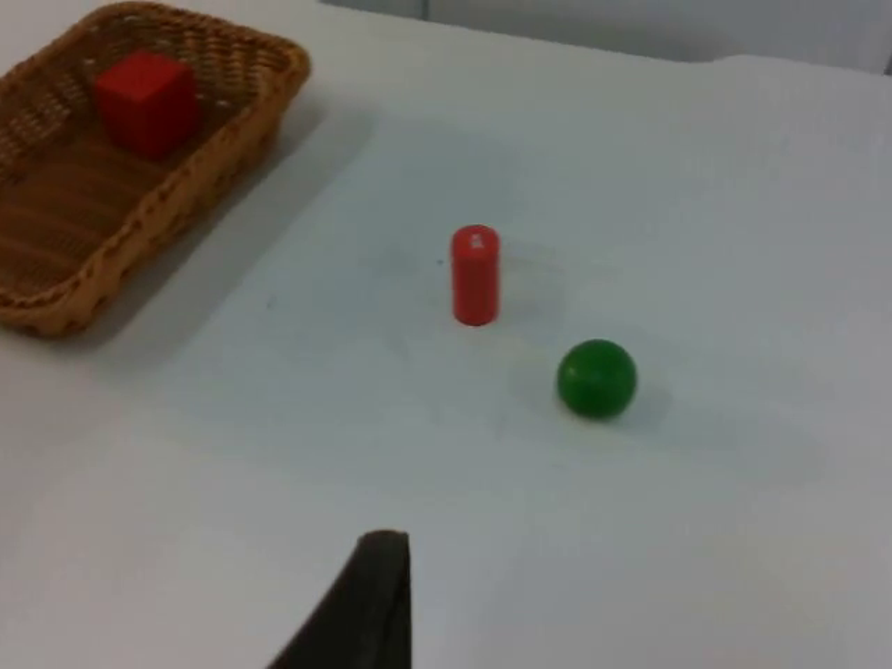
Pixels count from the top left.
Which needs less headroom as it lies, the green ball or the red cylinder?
The green ball.

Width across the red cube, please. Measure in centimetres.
~7.4 centimetres.

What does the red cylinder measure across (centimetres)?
~2.6 centimetres.

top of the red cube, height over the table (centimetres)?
~7.0 centimetres.

